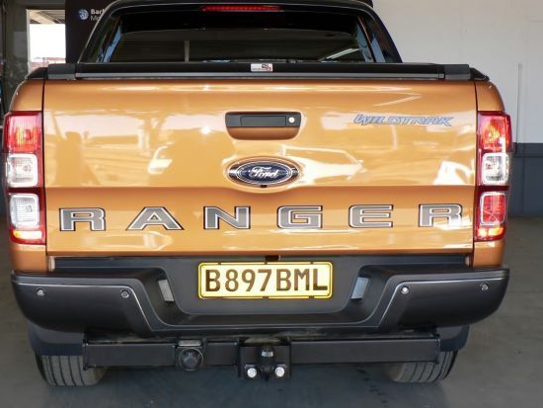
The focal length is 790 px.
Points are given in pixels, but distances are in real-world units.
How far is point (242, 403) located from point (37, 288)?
3.87 feet

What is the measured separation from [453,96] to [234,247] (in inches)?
34.4

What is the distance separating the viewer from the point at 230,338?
258cm

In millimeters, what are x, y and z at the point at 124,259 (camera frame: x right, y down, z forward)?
(-477, 180, 2551)

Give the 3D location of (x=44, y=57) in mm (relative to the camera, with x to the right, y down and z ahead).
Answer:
(-2483, -1601, 8522)

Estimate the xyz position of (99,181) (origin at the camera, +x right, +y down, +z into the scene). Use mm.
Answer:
(-551, -73, 2499)

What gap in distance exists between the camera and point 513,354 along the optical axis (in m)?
4.05

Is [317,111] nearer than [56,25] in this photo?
Yes

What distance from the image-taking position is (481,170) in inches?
103

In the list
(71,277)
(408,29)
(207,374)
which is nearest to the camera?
(71,277)

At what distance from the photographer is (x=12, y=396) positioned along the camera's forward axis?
3.37m

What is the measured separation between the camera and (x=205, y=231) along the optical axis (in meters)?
2.56

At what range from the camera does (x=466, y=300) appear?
8.58 ft

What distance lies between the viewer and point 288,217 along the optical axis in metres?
2.59

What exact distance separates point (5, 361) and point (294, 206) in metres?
2.02

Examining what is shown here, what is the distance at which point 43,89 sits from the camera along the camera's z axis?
2.50 m

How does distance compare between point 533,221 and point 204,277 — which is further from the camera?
point 533,221

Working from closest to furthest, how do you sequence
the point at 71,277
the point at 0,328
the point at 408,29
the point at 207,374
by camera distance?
the point at 71,277, the point at 207,374, the point at 0,328, the point at 408,29

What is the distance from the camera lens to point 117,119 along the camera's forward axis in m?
2.50

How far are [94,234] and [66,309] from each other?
25 cm

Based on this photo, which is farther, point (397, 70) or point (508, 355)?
point (508, 355)

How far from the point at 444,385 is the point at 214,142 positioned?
1746 mm

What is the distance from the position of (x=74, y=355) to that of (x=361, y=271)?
1.15 meters
